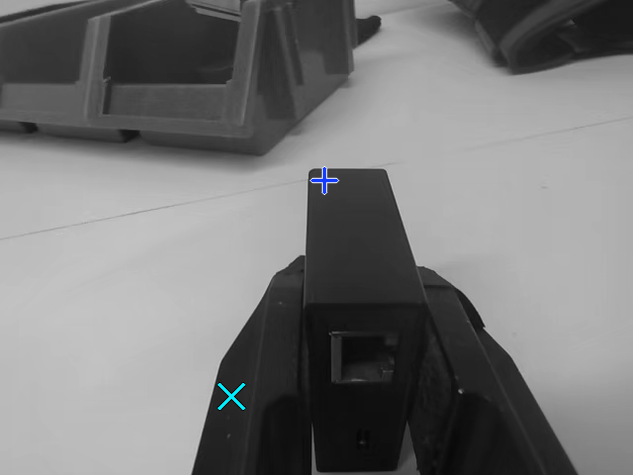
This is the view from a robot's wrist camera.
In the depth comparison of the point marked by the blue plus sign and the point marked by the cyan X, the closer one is the point marked by the cyan X.
